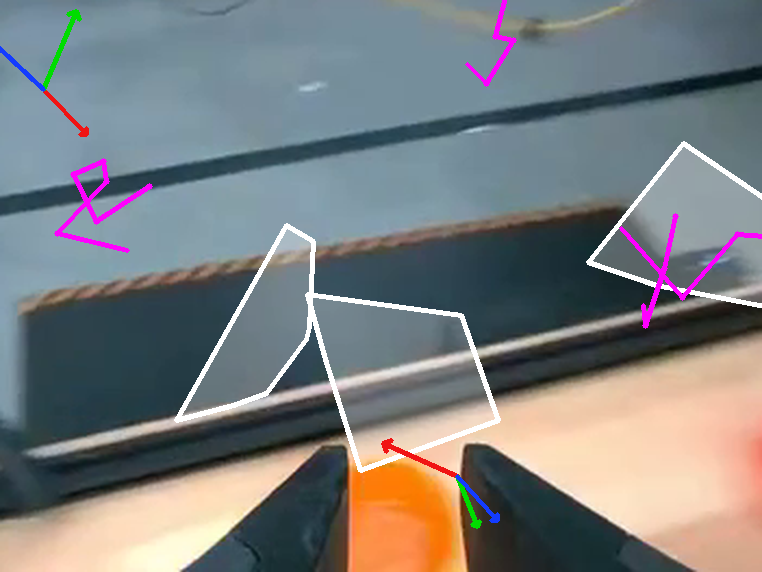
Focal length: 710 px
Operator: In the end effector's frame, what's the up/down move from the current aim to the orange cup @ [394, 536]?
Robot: 161 millimeters down.
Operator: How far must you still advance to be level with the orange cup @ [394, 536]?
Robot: 215 millimeters.
